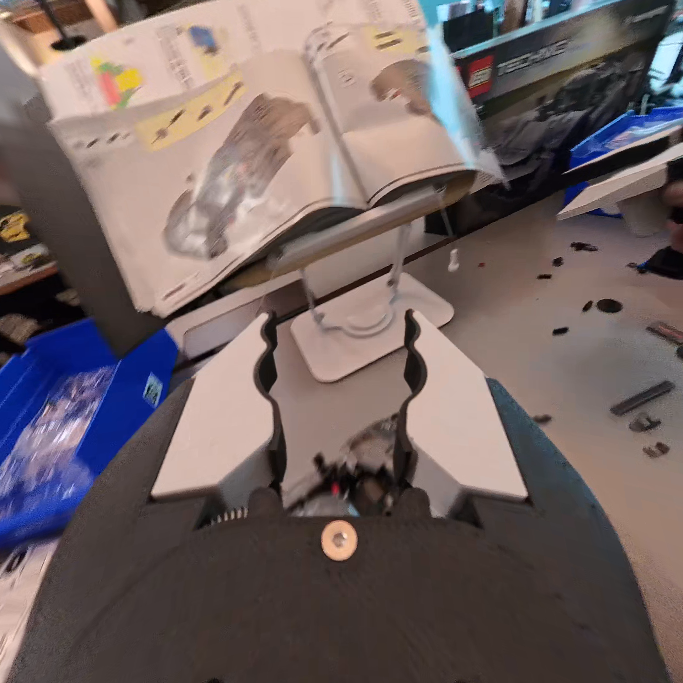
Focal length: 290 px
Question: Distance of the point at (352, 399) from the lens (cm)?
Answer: 36.0 centimetres

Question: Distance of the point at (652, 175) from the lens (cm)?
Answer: 20.9 centimetres

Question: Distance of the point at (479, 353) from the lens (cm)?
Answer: 36.2 centimetres

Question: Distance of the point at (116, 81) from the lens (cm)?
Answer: 30.3 centimetres

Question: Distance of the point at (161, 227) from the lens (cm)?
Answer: 28.7 centimetres

